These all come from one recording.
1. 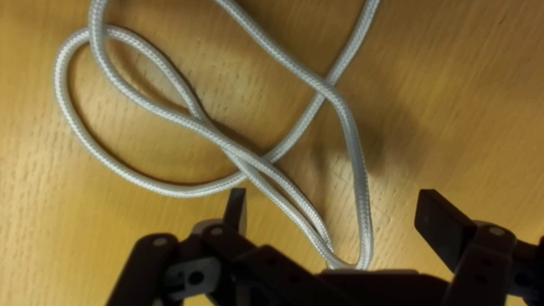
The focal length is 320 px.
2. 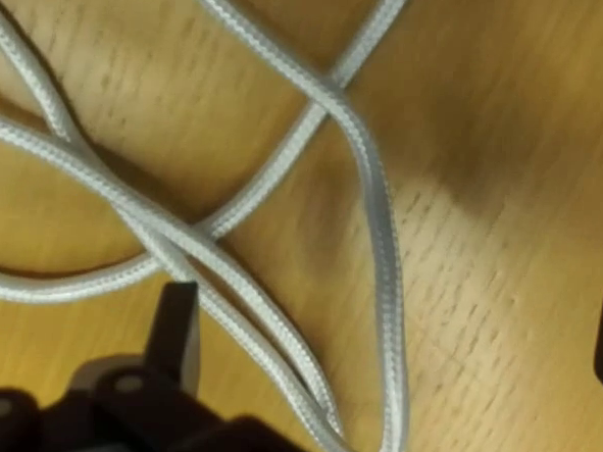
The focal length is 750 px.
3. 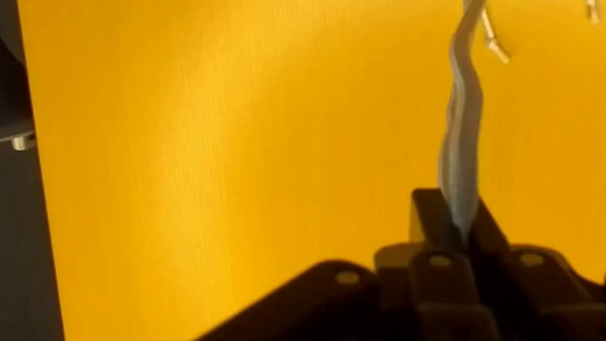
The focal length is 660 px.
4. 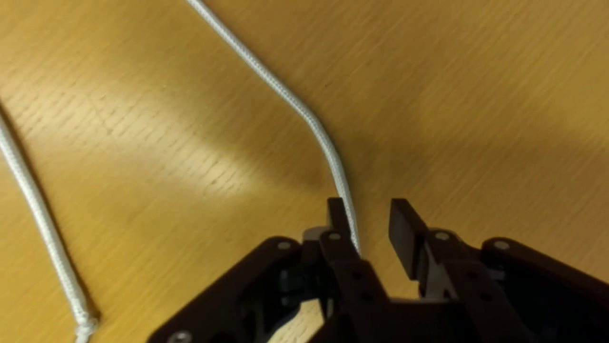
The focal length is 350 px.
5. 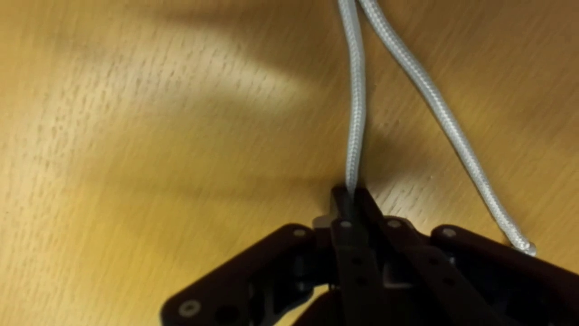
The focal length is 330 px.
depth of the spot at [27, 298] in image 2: 20.6 cm.
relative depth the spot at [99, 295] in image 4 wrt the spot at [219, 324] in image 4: 10.6 cm.
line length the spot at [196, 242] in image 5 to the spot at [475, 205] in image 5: 14.9 cm.
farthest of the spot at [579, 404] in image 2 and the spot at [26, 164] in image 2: The spot at [579, 404] in image 2.
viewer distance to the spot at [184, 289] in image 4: 19.7 cm.
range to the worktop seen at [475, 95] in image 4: 21.0 cm.
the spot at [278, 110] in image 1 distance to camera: 17.6 cm.
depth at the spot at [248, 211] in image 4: 19.8 cm.
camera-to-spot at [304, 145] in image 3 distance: 70.2 cm.
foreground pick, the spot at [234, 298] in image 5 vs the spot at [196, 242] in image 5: The spot at [234, 298] in image 5.
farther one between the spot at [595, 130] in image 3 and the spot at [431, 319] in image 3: The spot at [595, 130] in image 3.
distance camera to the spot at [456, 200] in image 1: 19.5 cm.
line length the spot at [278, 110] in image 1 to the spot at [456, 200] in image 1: 12.3 cm.
